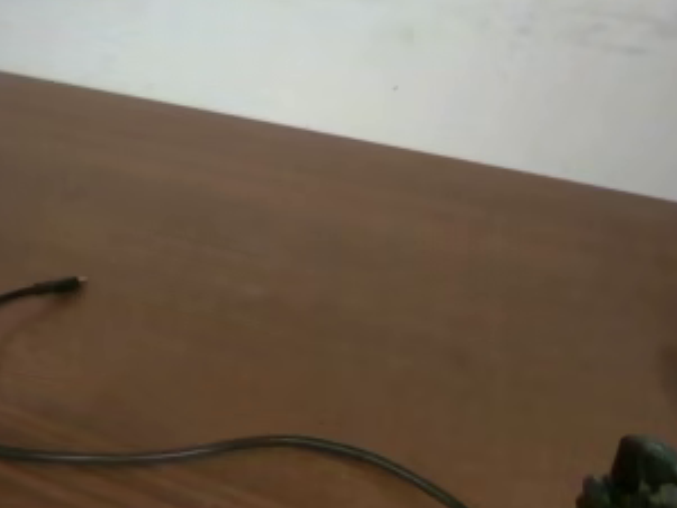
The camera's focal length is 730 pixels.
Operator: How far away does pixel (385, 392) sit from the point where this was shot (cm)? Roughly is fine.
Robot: approximately 37 cm
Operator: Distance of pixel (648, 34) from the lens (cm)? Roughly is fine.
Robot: approximately 55 cm
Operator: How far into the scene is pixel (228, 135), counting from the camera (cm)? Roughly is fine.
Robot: approximately 61 cm
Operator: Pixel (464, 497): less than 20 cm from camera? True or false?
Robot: false
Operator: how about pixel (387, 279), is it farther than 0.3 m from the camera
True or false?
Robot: true
